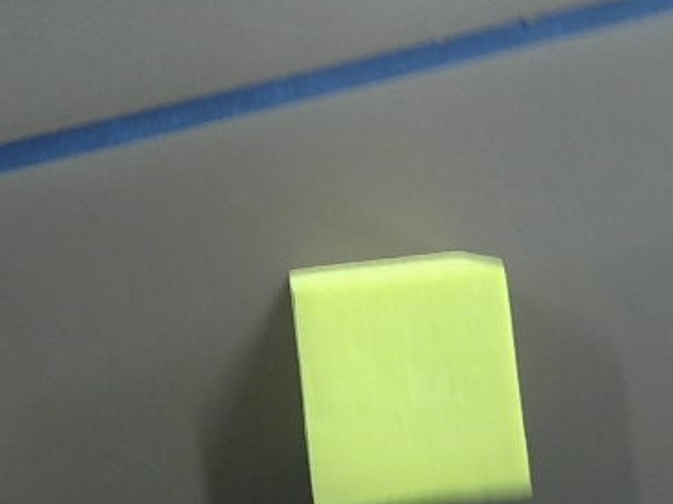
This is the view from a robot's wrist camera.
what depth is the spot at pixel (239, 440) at 29 centimeters
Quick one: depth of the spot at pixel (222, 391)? 29 centimeters
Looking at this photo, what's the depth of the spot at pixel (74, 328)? 29 centimeters
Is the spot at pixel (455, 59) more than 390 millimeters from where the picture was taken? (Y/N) N
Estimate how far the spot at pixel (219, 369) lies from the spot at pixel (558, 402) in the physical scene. 12 centimeters
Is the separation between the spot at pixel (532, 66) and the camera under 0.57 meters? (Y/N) Y
